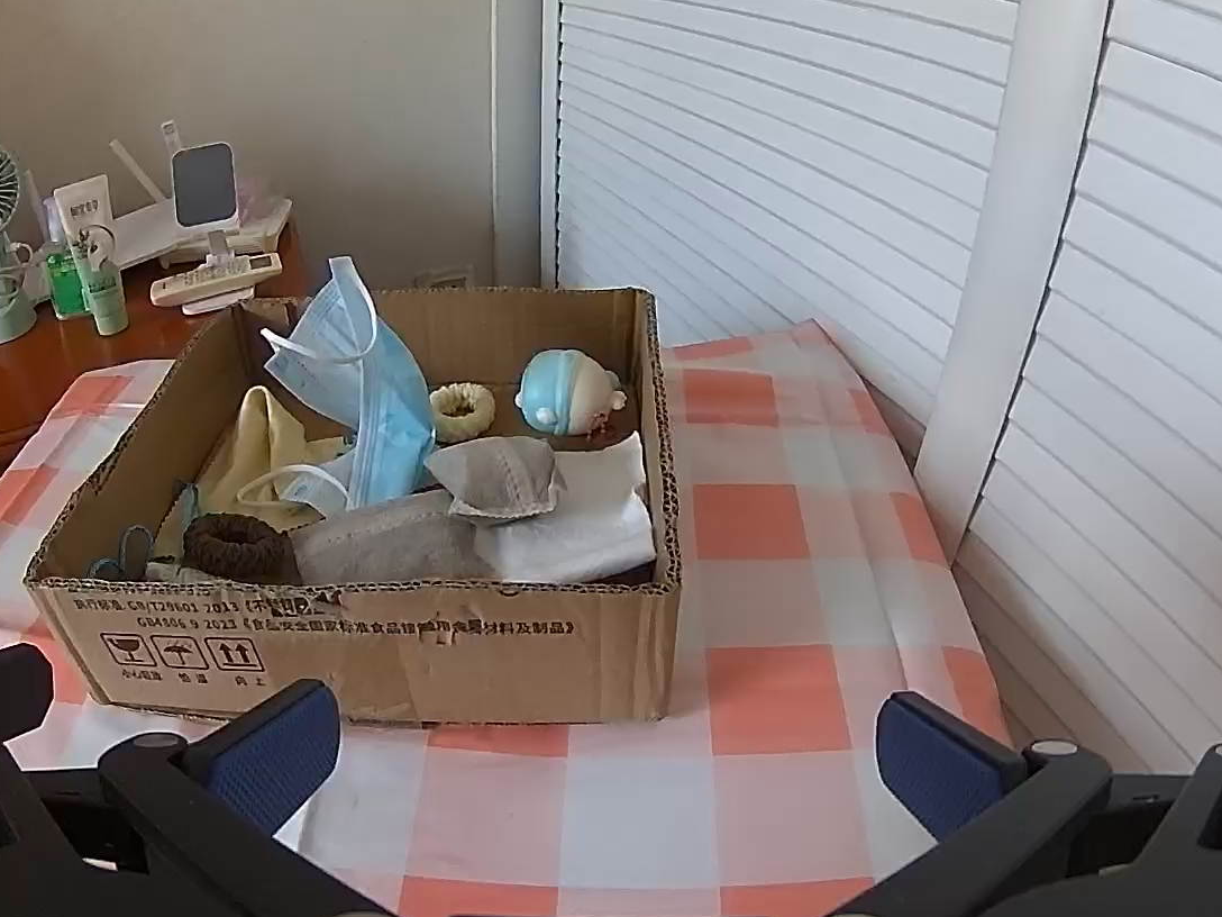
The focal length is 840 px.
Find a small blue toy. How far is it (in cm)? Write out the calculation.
Location: (567, 390)
Edges: (527, 367), (605, 424)
Apparent span = √((605 − 527)² + (424 − 367)²) = 97 px
Physical span ≈ 5.0 cm
Depth = focal length × physical span ÷ apparent span = 840 × 5.0 ÷ 97 = 43.3 cm
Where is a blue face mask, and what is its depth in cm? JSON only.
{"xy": [343, 359], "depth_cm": 37.5}
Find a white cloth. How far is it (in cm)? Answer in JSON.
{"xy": [598, 532], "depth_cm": 35.6}
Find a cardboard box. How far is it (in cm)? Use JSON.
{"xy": [417, 648], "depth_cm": 28.7}
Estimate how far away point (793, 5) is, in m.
0.510
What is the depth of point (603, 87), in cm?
83.6
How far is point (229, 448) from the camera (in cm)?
41.9
